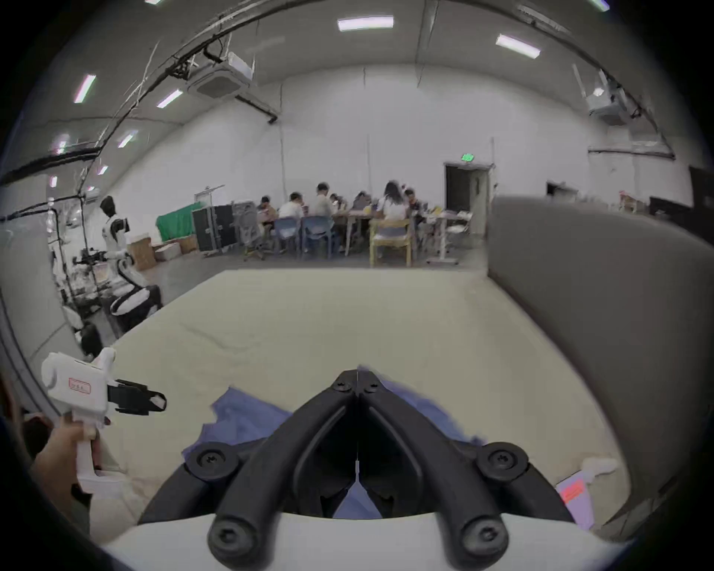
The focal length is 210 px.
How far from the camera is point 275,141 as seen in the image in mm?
5115

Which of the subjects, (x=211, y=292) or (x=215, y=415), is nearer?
(x=215, y=415)

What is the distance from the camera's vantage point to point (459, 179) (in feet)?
17.740

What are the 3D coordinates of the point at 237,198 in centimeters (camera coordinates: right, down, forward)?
(-397.9, -289.7, 592.8)

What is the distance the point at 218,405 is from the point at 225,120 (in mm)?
8530

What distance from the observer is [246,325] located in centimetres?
78.1

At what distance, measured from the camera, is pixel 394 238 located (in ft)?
9.228

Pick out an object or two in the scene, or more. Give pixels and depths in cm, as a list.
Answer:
- blue fabric [246, 418]: 39.6 cm

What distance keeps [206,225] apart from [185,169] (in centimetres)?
444.6

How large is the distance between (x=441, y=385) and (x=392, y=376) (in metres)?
0.134

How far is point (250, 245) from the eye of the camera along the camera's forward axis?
3667mm

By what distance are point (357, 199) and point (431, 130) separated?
304.2 centimetres

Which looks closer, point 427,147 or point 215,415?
point 215,415

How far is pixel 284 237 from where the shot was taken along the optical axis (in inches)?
134.68

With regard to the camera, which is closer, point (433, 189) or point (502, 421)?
point (502, 421)

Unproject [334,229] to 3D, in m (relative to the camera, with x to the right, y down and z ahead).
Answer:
(-0.373, -0.942, 3.420)

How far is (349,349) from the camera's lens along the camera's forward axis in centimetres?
64.2

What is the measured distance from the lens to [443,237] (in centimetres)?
284.8
